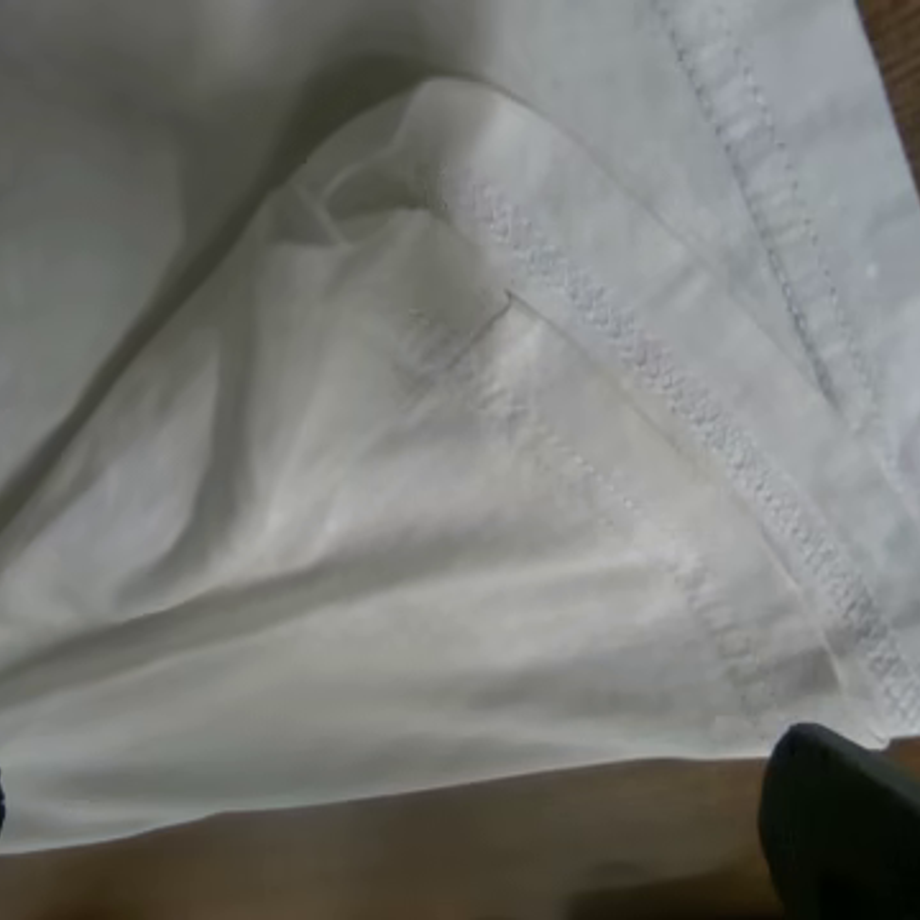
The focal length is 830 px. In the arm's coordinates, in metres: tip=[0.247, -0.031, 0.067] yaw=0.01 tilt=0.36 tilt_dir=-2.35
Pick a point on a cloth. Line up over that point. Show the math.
Cloth: at (481, 499)
Spot straight below the gripper: (490, 392)
Gap right in the picture ≈ 0.000 m
Gap up in the picture ≈ -0.026 m
Picture right, in the arm's axes = (cos(yaw), sin(yaw)) = (cos(0.01), sin(0.01)) = (1.000, 0.010)
Picture up, in the arm's axes = (-sin(yaw), cos(yaw)) = (-0.010, 1.000)
Move = gap right × picture right + gap up × picture up = 0.000 × (1.000, 0.010) + (-0.026) × (-0.010, 1.000) = (0.000, -0.026) m
Target = tip + move = (0.247, -0.031) + (0.000, -0.026) = (0.247, -0.057) m
Distance to move = √(0.000² + (-0.026)²) = 0.026 m
Lined up already (within 0.02 m)? 0.026 ≥ 0.02, so no
